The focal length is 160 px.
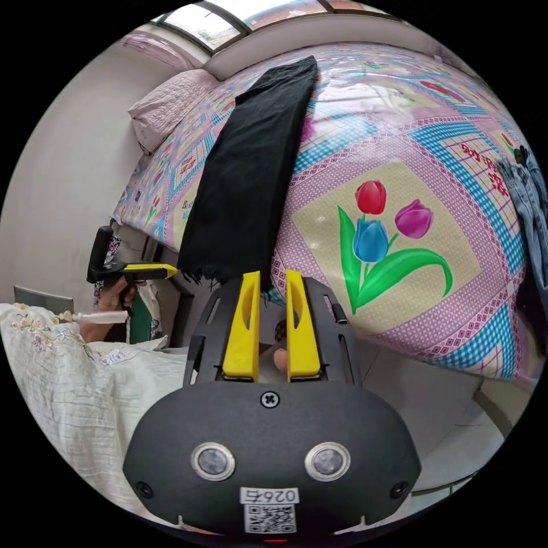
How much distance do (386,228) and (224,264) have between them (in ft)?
0.839

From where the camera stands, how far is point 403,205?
15.2cm

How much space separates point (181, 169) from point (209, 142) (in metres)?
0.161

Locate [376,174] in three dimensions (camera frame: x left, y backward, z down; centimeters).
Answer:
(-14.5, -17.0, -14.5)

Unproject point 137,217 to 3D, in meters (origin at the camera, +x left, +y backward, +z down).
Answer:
(0.884, -0.782, -0.402)

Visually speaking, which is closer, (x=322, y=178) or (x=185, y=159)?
(x=322, y=178)

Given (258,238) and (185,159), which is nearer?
(258,238)

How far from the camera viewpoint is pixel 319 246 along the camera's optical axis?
0.207 meters

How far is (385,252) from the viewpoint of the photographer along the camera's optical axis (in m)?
0.164

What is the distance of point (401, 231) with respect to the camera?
154 mm

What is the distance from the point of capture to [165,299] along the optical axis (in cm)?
129.9

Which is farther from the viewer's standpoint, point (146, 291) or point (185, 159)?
point (146, 291)

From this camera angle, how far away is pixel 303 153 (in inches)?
9.05

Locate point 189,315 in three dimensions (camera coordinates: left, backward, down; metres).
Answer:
(0.921, -1.608, 0.398)

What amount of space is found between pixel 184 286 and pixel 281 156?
1.792 meters

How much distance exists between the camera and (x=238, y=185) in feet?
0.922

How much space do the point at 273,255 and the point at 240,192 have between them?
14.8 centimetres

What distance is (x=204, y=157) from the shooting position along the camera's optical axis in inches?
16.44

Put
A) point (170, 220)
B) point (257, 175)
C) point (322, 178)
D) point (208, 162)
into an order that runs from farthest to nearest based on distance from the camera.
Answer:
1. point (170, 220)
2. point (208, 162)
3. point (257, 175)
4. point (322, 178)

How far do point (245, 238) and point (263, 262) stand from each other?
0.060 m

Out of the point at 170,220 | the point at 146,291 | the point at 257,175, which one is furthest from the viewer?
the point at 146,291

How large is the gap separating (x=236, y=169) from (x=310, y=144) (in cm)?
16.2

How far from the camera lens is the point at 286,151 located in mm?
231
